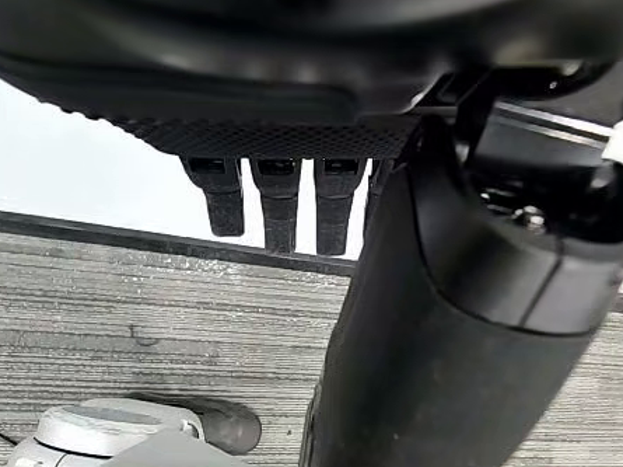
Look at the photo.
Pixel (332, 342) has a depth from the camera of 3 inches.
Pixel (590, 356) is at a depth of 29 inches.
The distance from the camera to pixel (91, 232) comes out to 24 inches.
Pixel (263, 142) is at a depth of 3 inches.
The camera is separated from pixel (423, 18) by 2 inches.
